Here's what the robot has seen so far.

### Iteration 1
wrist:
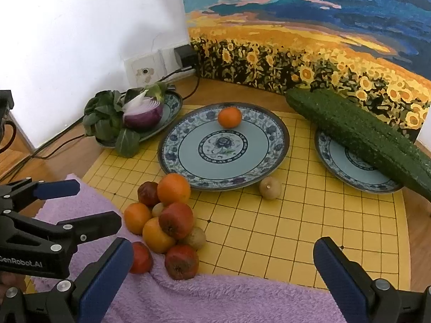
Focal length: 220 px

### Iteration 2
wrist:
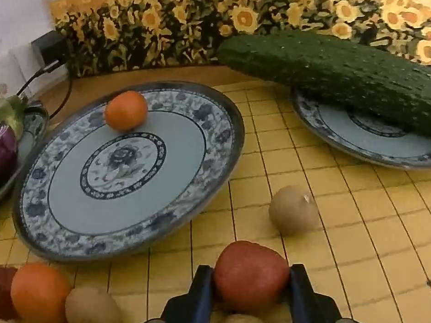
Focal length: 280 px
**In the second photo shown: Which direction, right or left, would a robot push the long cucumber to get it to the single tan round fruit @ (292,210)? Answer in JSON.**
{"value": "left"}

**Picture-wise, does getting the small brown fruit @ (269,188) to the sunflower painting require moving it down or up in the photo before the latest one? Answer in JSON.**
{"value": "up"}

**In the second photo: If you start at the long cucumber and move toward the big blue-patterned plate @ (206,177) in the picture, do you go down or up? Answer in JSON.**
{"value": "down"}

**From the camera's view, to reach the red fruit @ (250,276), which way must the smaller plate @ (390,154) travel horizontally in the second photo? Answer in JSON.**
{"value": "left"}

